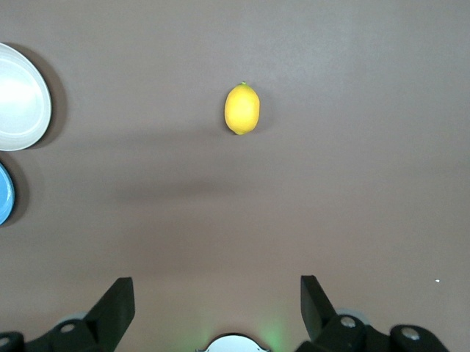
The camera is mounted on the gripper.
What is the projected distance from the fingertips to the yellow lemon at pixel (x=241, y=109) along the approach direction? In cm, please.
34.4 centimeters

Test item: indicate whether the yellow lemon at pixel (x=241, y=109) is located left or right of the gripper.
right

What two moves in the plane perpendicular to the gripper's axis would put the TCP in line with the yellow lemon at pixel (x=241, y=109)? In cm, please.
right 2.3 centimeters, up 13.7 centimeters

